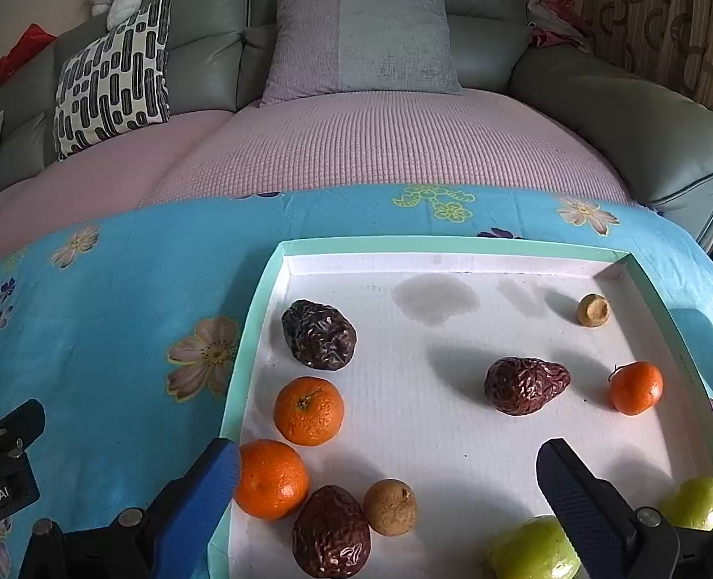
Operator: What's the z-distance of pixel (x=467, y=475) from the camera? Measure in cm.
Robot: 15.9 cm.
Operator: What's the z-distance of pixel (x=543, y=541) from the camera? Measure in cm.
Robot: 10.2 cm.
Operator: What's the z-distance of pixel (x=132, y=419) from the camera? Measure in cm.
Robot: 19.5 cm.
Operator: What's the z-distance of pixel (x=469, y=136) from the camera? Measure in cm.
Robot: 45.9 cm.
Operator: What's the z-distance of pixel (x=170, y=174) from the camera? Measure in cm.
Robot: 49.3 cm.
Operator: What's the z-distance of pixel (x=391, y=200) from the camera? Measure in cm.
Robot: 34.6 cm.
